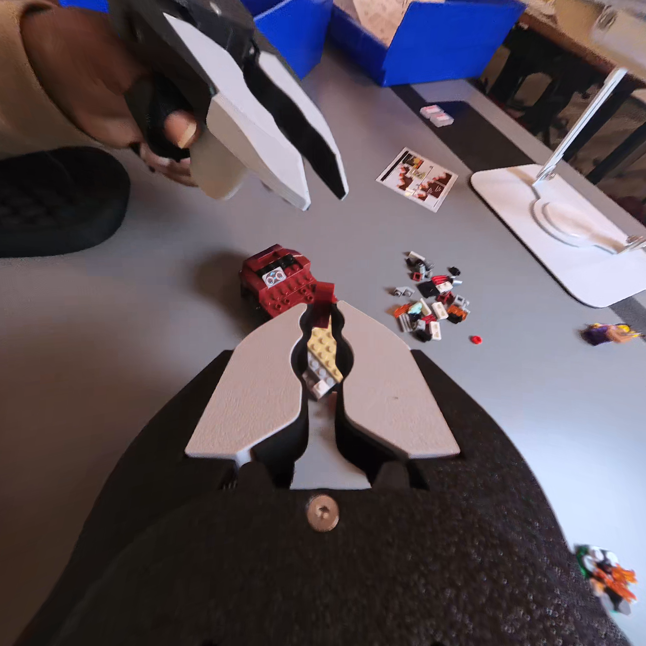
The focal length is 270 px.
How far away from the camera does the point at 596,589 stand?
0.164 m

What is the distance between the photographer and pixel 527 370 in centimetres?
23.9

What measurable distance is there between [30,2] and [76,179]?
0.369ft

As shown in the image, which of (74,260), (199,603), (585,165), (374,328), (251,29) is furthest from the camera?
(585,165)

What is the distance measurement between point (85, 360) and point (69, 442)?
52 millimetres

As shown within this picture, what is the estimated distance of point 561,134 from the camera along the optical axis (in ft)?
6.433

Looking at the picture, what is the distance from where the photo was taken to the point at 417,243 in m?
0.294

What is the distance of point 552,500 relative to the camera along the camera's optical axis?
192 mm

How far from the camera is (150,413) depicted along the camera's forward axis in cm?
17.7

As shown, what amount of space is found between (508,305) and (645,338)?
0.501 feet

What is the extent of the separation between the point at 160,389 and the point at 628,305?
470mm

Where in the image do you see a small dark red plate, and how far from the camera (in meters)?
[325,294], 0.138 meters

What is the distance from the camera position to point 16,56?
14.7cm

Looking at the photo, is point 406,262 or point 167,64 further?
point 406,262

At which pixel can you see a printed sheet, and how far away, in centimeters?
(416, 178), 35.1 centimeters

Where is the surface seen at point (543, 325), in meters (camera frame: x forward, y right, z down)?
(0.267, 0.218, 0.003)

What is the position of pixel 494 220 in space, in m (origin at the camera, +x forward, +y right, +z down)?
(0.336, 0.212, -0.127)

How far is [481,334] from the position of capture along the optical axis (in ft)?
0.820

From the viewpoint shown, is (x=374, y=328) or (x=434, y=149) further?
(x=434, y=149)
